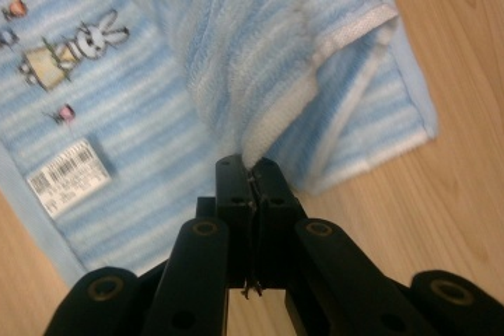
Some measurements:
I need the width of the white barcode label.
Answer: 1.0 in
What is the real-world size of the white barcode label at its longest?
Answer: 1.5 in
